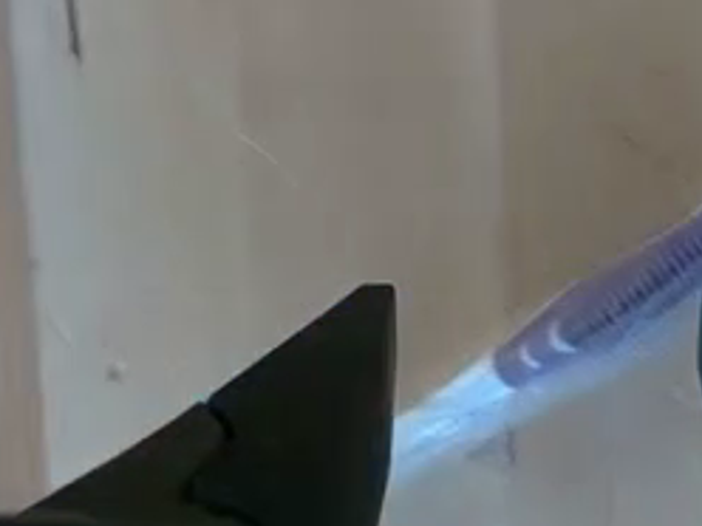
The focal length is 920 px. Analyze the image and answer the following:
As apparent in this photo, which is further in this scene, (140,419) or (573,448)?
(140,419)

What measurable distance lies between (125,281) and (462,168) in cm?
6.3

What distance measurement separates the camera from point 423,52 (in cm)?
14.4

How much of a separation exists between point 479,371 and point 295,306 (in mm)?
33

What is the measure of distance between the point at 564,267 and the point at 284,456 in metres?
0.084

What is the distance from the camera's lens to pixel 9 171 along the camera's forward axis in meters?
0.170

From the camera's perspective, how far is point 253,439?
0.072m

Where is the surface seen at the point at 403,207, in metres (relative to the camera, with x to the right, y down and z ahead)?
(0.009, -0.009, 0.149)

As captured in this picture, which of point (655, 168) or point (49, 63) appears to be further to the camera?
point (49, 63)

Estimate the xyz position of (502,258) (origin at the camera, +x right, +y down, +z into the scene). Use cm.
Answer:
(2.4, -0.1, 14.6)

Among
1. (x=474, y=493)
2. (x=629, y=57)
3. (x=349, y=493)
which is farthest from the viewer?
(x=474, y=493)

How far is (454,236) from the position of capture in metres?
0.148

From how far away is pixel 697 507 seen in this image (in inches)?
5.66

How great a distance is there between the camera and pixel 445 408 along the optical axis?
0.153m

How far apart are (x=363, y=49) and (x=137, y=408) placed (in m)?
0.076

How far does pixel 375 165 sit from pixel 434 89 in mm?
16

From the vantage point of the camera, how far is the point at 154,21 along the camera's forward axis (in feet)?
0.513

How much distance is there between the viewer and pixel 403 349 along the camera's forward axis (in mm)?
154

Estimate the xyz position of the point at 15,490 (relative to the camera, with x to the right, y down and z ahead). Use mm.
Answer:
(-61, 42, 182)

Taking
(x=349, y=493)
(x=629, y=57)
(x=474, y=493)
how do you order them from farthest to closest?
(x=474, y=493) → (x=629, y=57) → (x=349, y=493)

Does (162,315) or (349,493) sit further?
(162,315)

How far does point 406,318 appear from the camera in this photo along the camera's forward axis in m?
0.153
